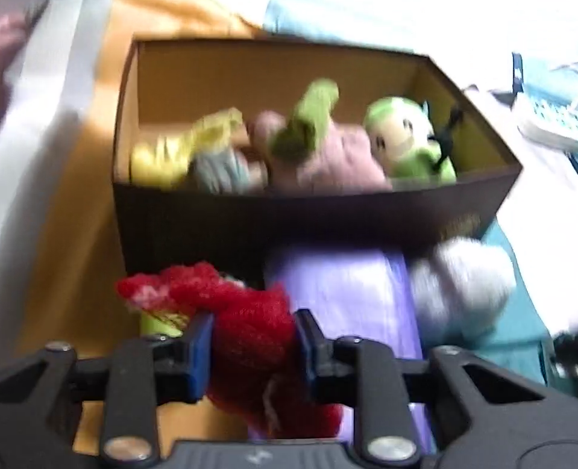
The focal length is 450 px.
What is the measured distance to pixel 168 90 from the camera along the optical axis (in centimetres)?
43.5

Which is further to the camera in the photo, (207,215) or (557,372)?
(557,372)

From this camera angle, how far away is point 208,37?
0.40 m

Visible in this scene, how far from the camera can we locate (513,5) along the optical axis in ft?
2.06

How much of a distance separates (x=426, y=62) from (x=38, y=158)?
1.410 feet

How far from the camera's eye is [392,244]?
13.64 inches

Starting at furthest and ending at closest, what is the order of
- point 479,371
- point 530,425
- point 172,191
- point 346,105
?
point 346,105
point 172,191
point 479,371
point 530,425

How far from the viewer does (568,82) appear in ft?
2.11

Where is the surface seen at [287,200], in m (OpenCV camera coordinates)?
(-0.001, -0.021, 0.282)

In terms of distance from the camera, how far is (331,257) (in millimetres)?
305

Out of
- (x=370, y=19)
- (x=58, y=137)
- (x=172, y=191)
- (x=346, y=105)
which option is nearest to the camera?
(x=172, y=191)

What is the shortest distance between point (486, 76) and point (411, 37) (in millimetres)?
145

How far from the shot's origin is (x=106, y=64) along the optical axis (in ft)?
1.64

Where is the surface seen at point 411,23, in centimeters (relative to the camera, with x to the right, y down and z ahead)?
(20.6, -34.3, 66.0)

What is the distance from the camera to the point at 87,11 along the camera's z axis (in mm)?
469

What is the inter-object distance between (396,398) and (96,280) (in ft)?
1.01

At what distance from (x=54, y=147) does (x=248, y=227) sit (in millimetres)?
253

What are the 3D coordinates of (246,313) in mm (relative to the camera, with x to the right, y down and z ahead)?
(-12, 23, 129)

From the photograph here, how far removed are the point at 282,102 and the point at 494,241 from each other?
27.3 centimetres

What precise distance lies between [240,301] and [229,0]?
56.3 centimetres

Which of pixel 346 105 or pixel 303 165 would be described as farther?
pixel 346 105

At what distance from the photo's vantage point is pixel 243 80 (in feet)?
1.47
